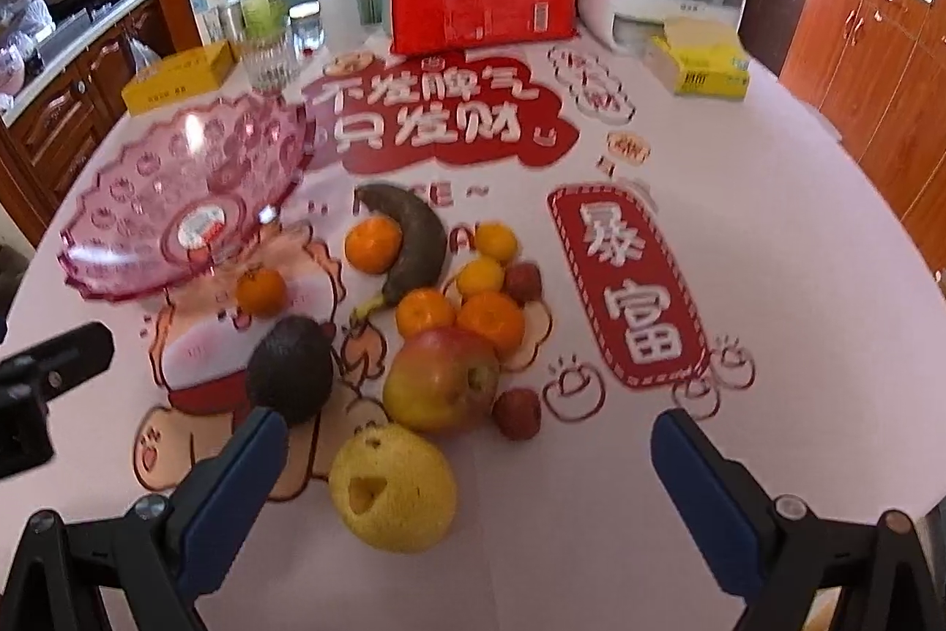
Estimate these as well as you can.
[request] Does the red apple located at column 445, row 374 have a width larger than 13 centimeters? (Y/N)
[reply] N
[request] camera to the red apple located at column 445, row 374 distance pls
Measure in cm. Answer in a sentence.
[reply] The camera sees the red apple located at column 445, row 374 at a depth of 23.4 centimeters.
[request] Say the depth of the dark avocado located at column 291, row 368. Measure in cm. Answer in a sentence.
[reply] The distance from the camera to the dark avocado located at column 291, row 368 is 24.8 centimeters.
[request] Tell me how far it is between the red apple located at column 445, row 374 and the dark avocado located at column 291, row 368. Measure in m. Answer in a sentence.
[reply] The real-world distance between the red apple located at column 445, row 374 and the dark avocado located at column 291, row 368 is approximately 0.094 meters.
